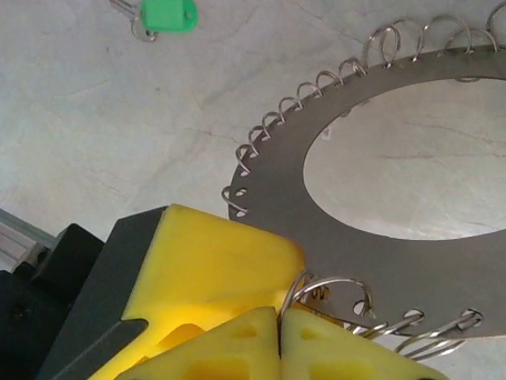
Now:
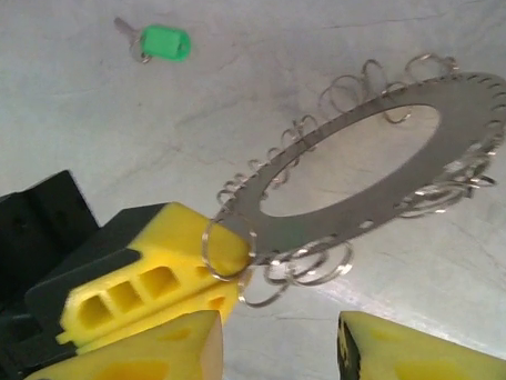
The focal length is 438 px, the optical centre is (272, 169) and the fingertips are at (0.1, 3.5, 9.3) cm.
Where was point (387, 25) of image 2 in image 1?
out of view
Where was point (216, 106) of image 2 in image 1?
[241, 76]
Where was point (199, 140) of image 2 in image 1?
[230, 119]
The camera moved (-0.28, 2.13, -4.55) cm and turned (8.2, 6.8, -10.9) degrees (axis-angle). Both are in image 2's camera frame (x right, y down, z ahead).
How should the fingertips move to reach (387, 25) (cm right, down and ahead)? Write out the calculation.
Same point in image 1: out of view, so can't triangulate
Depth ≈ 24.6 cm
Right of the camera = (x - centre x) * depth / focal length = (387 - 272) * 24.6 / 438 = 6.5 cm
Down from the camera = (y - centre y) * depth / focal length = (25 - 169) * 24.6 / 438 = -8.1 cm
Offset = (right, down, depth) - fingertips = (6.5, -8.1, 24.6) - (0.1, 3.5, 9.3) = (6.4, -11.6, 15.3) cm
Between the fingers? no
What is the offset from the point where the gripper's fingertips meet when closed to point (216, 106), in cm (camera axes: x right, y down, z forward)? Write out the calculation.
Same point in image 1: (241, 76)
Lens distortion: small
With the camera's turn undone = (241, 76) rotated by (-8.2, -6.8, 10.9) degrees = (202, 130)
Disparity in y = 130 - 106 = 24 px
Pixels from centre = 130 - 169 = -39 px
Depth = (focal length * move down - pixels from centre * move ahead) / disparity = (438 * 2.13 - (-39) * (-4.55)) / 24 = (932.94 - 177.45) / 24 = 755.49 / 24 = 31.5 cm
Right of the camera = (x - centre x) * depth / focal length = (216 - 272) * 31.5 / 438 = -4.0 cm
Down from the camera = (y - centre y) * depth / focal length = (106 - 169) * 31.5 / 438 = -4.5 cm
Offset = (right, down, depth) - fingertips = (-4.0, -4.5, 31.5) - (0.1, 3.5, 9.3) = (-4.1, -8.0, 22.2) cm
Between the fingers? no
